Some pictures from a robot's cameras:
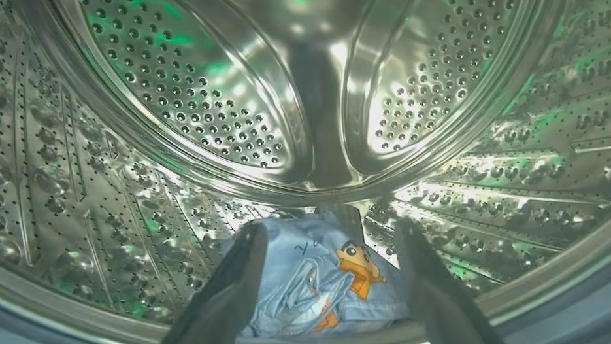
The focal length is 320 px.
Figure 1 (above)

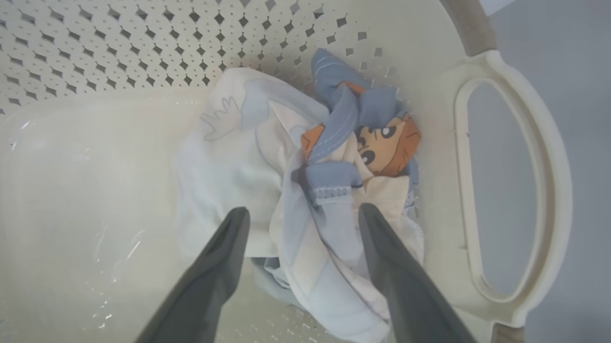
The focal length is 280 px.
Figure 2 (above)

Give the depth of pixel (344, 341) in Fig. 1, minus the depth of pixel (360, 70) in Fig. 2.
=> 5.8cm
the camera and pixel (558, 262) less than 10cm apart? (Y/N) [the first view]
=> N
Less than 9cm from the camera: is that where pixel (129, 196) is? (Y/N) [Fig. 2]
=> N
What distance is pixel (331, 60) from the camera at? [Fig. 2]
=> approximately 14.7cm
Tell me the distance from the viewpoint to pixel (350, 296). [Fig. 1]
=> approximately 24.9cm
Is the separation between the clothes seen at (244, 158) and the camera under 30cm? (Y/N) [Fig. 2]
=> Y
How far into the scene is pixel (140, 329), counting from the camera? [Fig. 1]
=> approximately 18.2cm
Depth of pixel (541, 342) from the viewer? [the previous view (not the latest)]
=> approximately 14.0cm
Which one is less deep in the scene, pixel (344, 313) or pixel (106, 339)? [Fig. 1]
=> pixel (106, 339)
